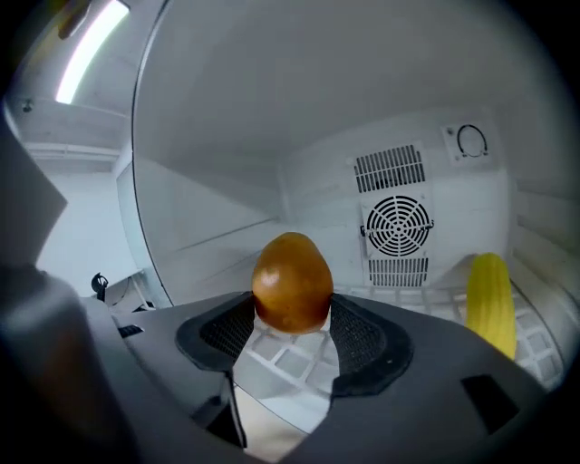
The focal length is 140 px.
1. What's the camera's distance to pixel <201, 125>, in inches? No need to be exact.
4in
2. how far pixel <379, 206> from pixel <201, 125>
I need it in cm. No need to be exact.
22cm
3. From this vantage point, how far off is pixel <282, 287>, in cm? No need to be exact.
10cm
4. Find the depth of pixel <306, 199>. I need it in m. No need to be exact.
0.23m
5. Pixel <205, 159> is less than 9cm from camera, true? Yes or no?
no
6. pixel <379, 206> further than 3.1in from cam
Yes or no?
yes
